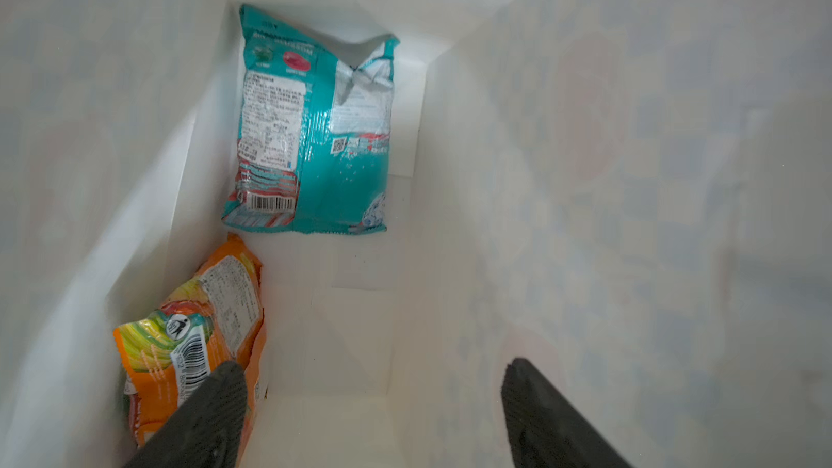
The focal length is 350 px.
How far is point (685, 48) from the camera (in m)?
0.099
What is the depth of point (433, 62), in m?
0.270
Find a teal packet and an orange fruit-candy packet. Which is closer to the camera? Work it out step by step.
Teal packet: pixel (316, 105), depth: about 23.7 cm
Orange fruit-candy packet: pixel (202, 329), depth: about 17.0 cm
Comparison: 17.0 < 23.7
Closer: orange fruit-candy packet
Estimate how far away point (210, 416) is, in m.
0.075
